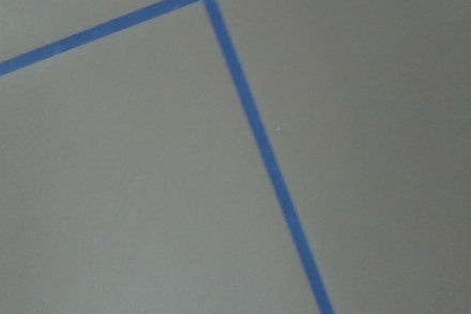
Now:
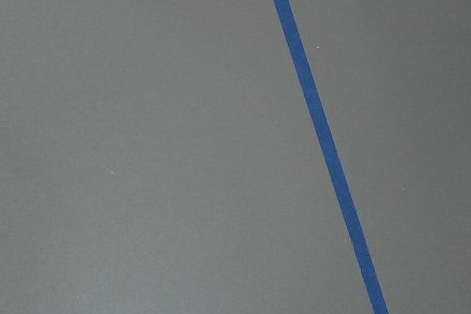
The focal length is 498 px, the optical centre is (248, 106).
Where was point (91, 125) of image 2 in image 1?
[75, 201]
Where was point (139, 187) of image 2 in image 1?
[119, 256]
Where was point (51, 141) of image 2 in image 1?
[41, 215]
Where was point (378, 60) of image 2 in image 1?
[335, 140]
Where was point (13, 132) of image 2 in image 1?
[8, 206]
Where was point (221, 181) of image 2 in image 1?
[192, 252]
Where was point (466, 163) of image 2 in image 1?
[423, 236]
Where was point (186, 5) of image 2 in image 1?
[156, 92]
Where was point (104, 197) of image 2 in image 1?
[88, 265]
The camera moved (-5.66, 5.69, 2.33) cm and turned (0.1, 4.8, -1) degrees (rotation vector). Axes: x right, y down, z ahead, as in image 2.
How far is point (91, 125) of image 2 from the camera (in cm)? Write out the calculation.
In image 1: (75, 201)
Lens distortion: small
Corrected for the turn = (75, 201) rotated by (-0.1, -4.8, 1) degrees = (25, 202)
Disparity in y = 202 − 125 = 77 px
Pixels from centre = 202 − 106 = 96 px
Depth = (focal length × move down − pixels from centre × move ahead) / disparity = (498 × 5.69 − 96 × 2.33) / 77 = (2833.62 − 223.68) / 77 = 2609.94 / 77 = 33.9 cm
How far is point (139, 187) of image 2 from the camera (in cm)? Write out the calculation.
In image 1: (119, 256)
Lens distortion: small
Corrected for the turn = (119, 256) rotated by (-0.1, -4.8, 1) degrees = (71, 258)
Disparity in y = 258 − 187 = 71 px
Pixels from centre = 258 − 106 = 152 px
Depth = (focal length × move down − pixels from centre × move ahead) / disparity = (498 × 5.69 − 152 × 2.33) / 71 = (2833.62 − 354.16) / 71 = 2479.46 / 71 = 34.9 cm
